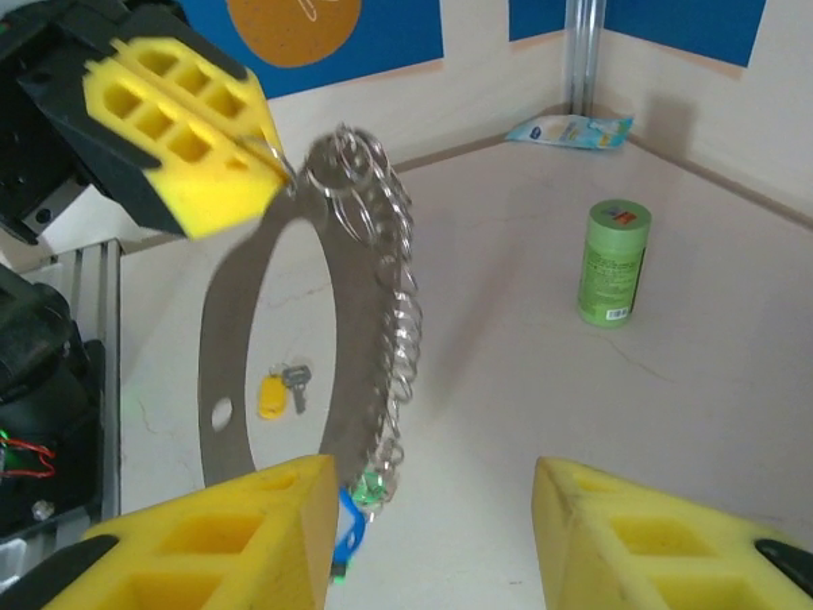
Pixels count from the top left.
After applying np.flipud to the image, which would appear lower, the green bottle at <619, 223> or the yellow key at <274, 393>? the green bottle
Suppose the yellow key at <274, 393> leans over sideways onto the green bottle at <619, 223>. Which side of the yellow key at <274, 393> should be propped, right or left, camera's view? right
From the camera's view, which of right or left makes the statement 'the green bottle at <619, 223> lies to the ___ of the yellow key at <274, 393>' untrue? left
